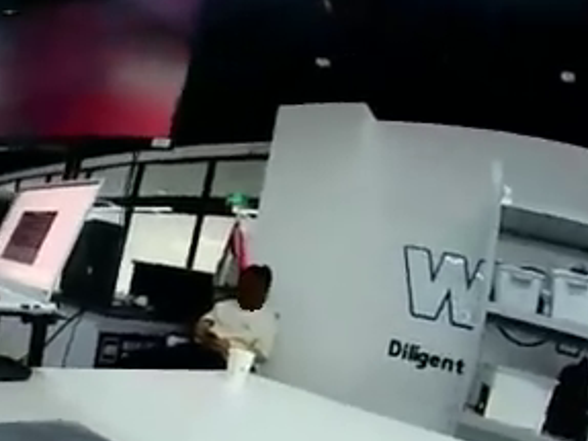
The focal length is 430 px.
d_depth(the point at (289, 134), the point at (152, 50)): 8.9 feet
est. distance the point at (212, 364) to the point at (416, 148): 7.0 feet
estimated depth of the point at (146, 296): 12.4 feet
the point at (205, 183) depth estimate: 14.7 feet
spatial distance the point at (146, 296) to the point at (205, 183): 4.5 feet
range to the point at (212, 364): 7.9 feet
